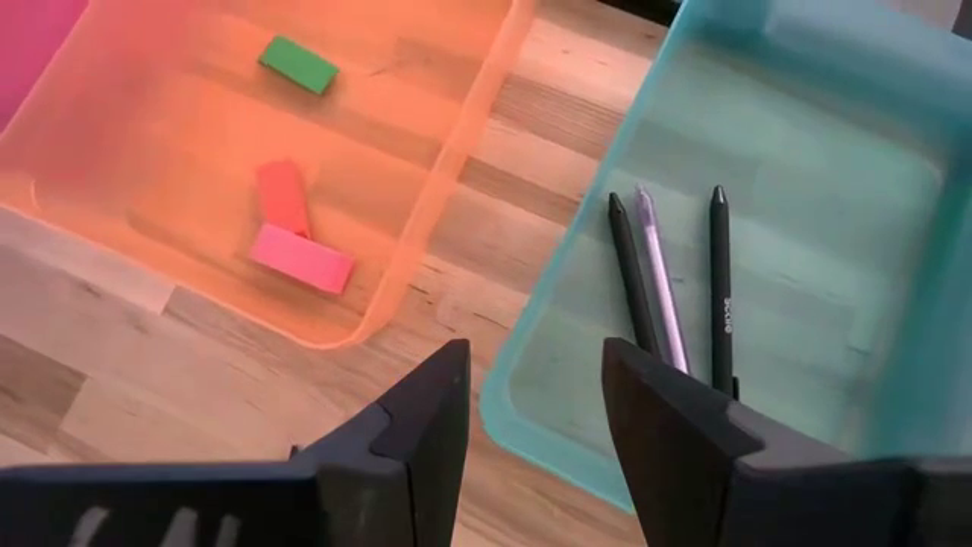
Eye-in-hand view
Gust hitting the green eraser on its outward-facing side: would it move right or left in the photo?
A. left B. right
B
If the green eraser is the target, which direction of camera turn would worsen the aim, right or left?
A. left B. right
B
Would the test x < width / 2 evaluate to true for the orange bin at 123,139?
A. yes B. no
A
